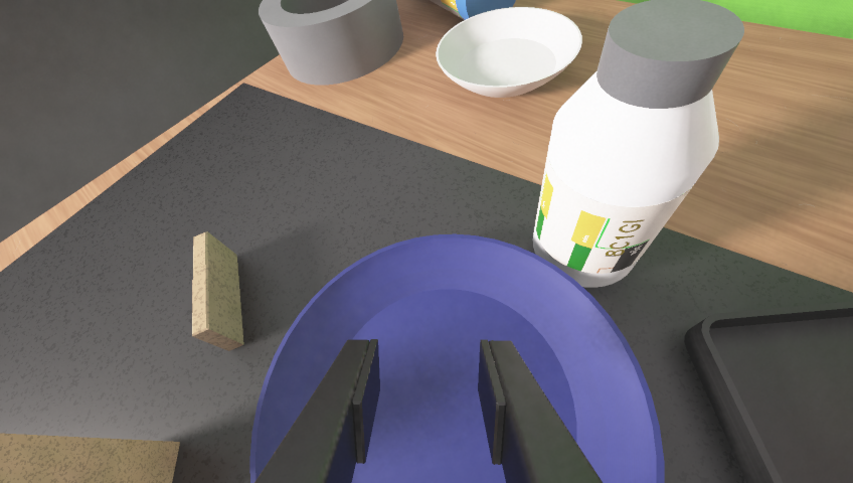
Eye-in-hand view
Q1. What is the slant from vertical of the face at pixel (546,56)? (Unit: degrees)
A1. 90 degrees.

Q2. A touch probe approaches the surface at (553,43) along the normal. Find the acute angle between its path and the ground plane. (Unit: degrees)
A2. 47 degrees.

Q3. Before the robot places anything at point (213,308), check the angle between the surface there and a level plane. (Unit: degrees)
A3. 89 degrees.

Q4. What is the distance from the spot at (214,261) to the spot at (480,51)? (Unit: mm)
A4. 243mm.

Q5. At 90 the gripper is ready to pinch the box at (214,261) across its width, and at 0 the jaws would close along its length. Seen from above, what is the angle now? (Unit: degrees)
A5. 68 degrees.

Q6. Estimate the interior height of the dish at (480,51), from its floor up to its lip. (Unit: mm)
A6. 16mm.

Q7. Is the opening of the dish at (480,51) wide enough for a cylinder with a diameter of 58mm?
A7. Yes.

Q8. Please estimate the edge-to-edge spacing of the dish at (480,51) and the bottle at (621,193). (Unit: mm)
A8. 84mm.

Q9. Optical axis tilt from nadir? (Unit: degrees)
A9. 34 degrees.

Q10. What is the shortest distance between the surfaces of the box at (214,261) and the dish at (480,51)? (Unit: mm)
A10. 181mm.

